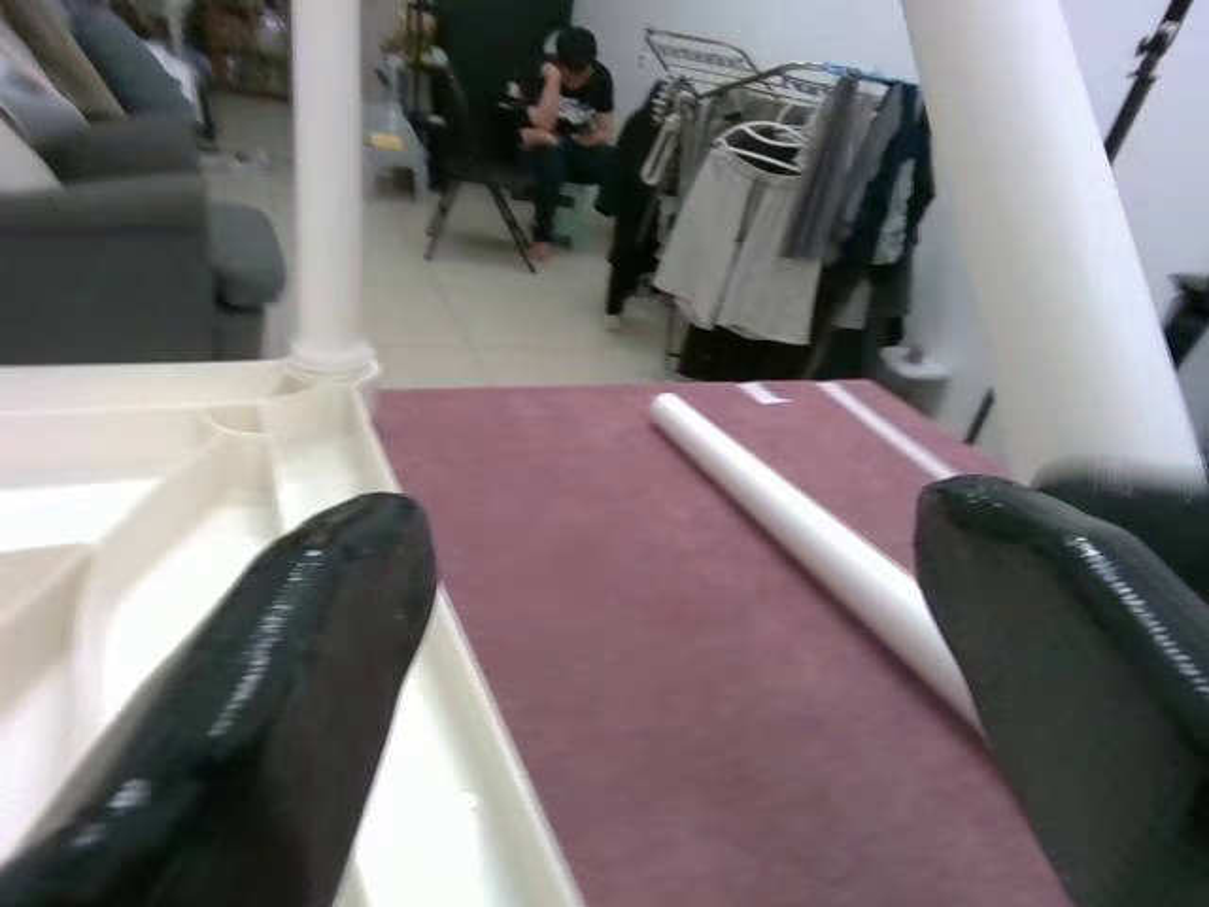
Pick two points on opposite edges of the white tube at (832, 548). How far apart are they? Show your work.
Actual span ≈ 3.2 cm
Edges: (811, 571), (851, 529)
Apparent span = √((851 - 811)² + (571 - 529)²) = 58 px
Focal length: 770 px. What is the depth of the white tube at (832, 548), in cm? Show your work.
Depth = focal length · actual span / apparent span = 770 · 3.2 / 58 = 42.5 cm
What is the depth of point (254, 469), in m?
0.40
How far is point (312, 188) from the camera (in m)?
0.41
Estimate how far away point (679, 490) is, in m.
0.50
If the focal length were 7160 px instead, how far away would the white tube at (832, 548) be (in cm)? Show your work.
Depth = focal length · actual span / apparent span = 7160 · 3.2 / 58 = 395.0 cm
